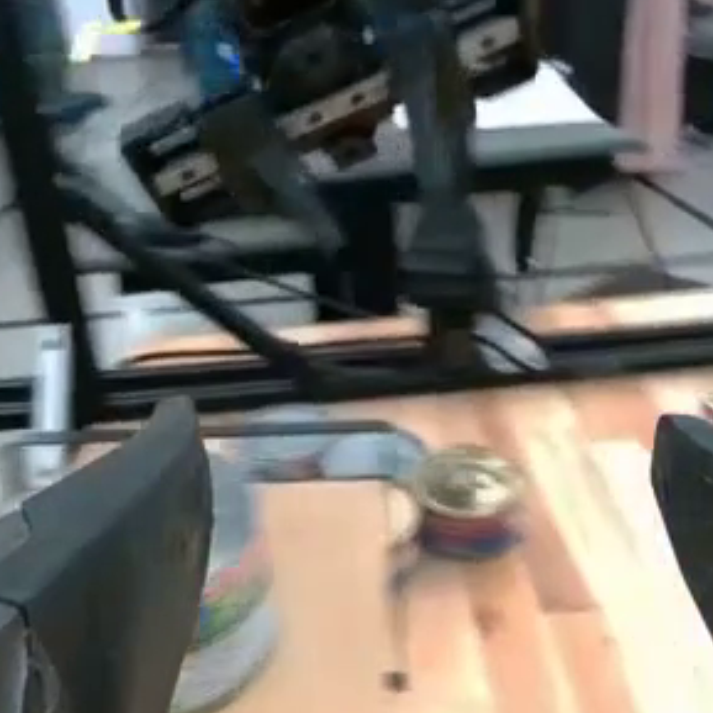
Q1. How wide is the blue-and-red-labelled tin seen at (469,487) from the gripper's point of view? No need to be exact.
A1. 3 inches

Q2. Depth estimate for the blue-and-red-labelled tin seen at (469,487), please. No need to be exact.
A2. 23 inches

